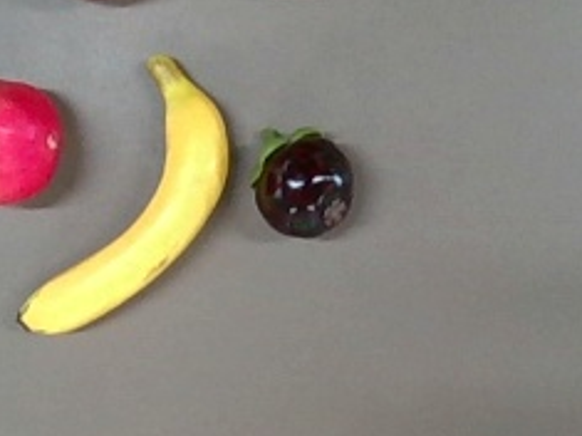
- From the camera's view, which way should the banana at (x=92, y=288) be slid if it is meant to get closer to the dark purple fruit at (x=300, y=182) sideways: left or right?
- right
- After a quarter turn to the right, which edge would the banana at (x=92, y=288) be closer to, the top or bottom?
- top
- If the picture loses rows of pixels from its top, does the banana at (x=92, y=288) outlast the dark purple fruit at (x=300, y=182)?
- yes
